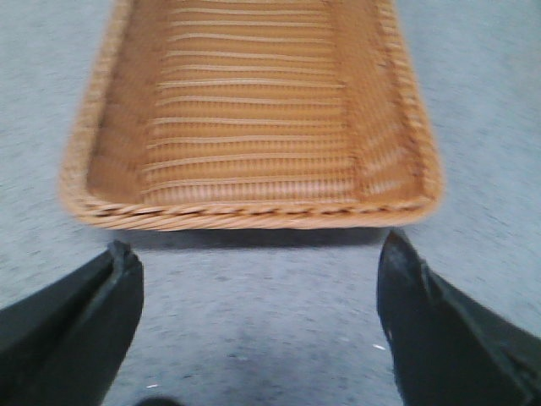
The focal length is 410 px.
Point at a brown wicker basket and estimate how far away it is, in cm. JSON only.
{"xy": [233, 113], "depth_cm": 36.3}
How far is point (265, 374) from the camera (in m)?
0.262
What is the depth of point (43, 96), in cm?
37.9
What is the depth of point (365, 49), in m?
0.373
